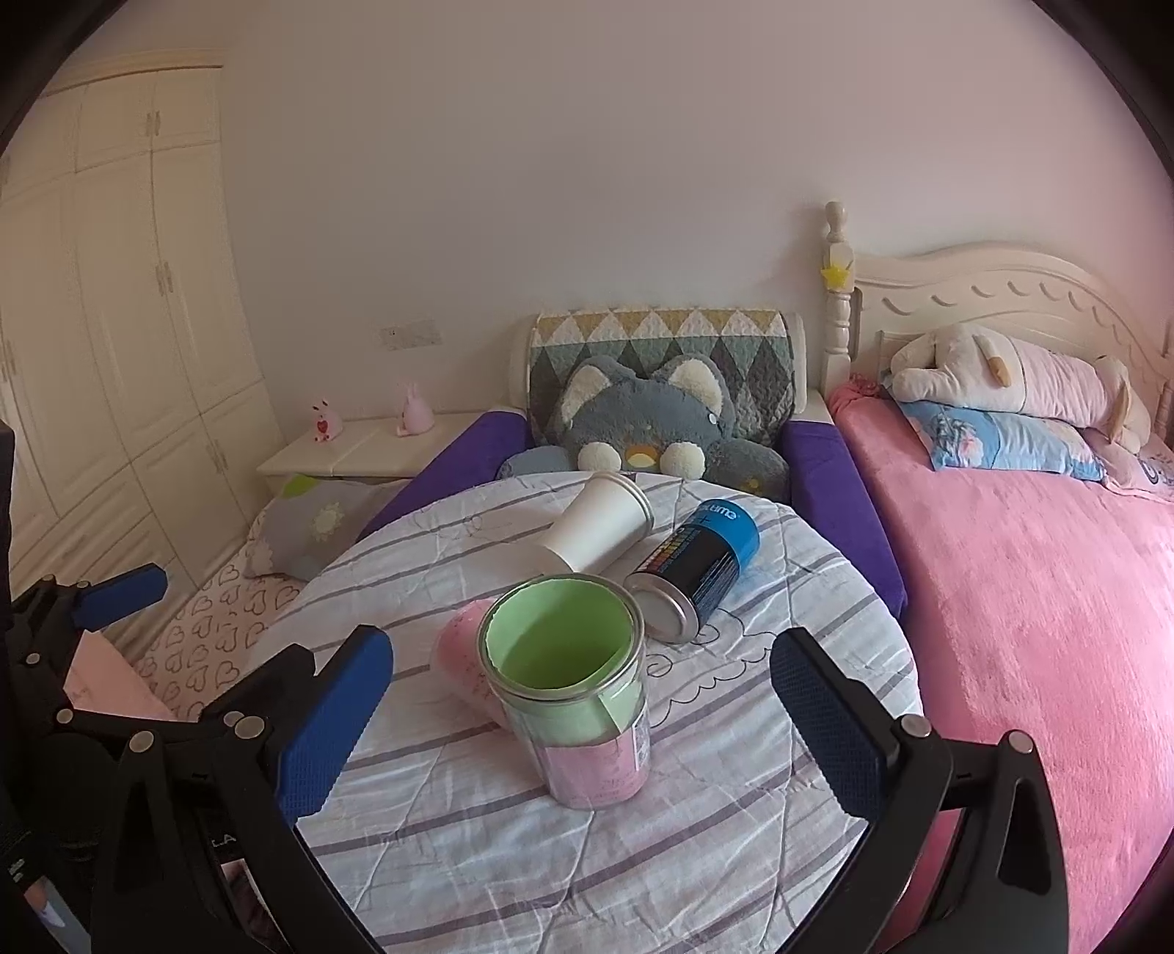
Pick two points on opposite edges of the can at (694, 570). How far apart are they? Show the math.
True size ≈ 5.9 cm
Endpoints: (664, 540), (722, 598)
Size in pixels = √((722 - 664)² + (598 - 540)²) = 82 px
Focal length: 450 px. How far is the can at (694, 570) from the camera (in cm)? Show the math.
Depth = focal length · true size / size in pixels = 450 · 5.9 / 82 = 32.4 cm
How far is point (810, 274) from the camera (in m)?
0.958
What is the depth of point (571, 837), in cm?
20.0
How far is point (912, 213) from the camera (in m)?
0.753
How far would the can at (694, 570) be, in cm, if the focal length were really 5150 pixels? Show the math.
Depth = focal length · true size / size in pixels = 5150 · 5.9 / 82 = 370.5 cm
